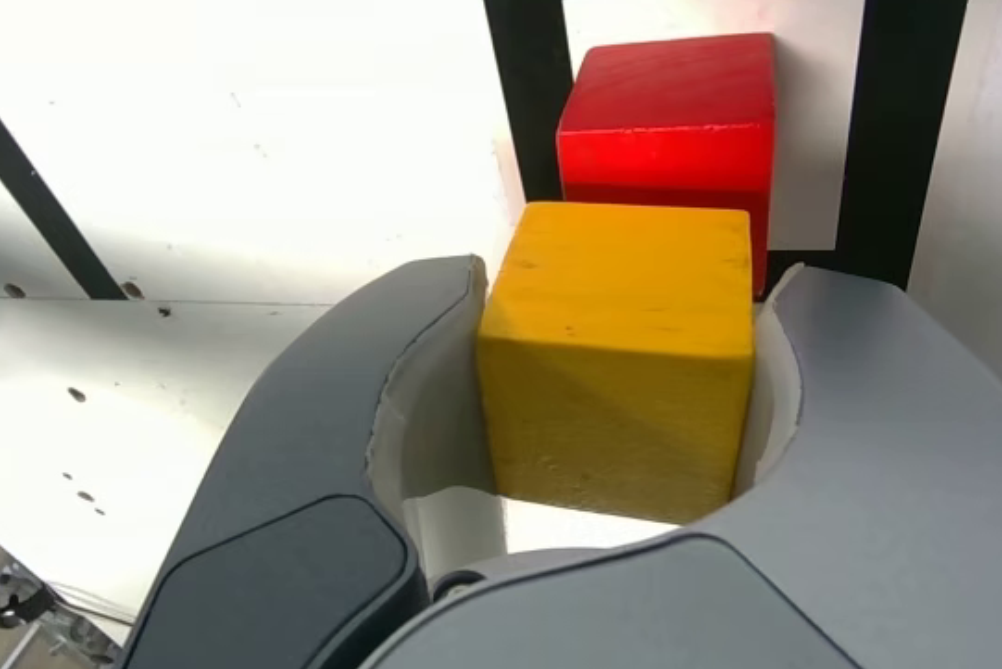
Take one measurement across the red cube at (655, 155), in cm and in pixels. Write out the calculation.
Physical size ~ 3.9 cm
Endpoints: (559, 148), (773, 164)
Size in the image = sqrt((773 - 559)**2 + (164 - 148)**2) = 215 px
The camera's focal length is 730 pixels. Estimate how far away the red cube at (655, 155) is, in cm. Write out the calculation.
Distance from the camera = focal length * physical size / size in the image = 730 * 3.9 / 215 = 13.2 cm
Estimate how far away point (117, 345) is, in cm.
30.7
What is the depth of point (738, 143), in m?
0.128
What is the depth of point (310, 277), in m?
0.244
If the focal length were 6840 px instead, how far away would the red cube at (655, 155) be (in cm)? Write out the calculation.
Distance from the camera = focal length * physical size / size in the image = 6840 * 3.9 / 215 = 124.1 cm
